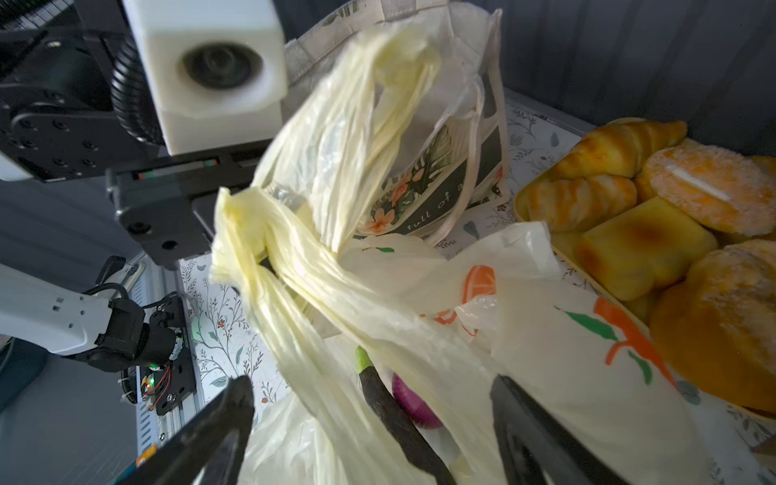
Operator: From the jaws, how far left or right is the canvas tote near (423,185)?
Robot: Just about 5.6cm to the right.
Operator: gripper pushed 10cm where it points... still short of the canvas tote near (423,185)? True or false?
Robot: true
